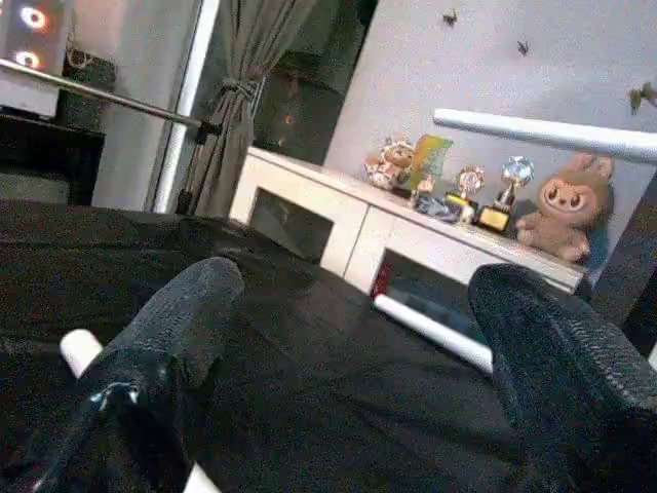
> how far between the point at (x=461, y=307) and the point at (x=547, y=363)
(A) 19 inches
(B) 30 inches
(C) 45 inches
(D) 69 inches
(B)
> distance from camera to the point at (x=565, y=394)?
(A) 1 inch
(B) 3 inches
(B)
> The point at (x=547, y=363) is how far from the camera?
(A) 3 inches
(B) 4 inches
(A)
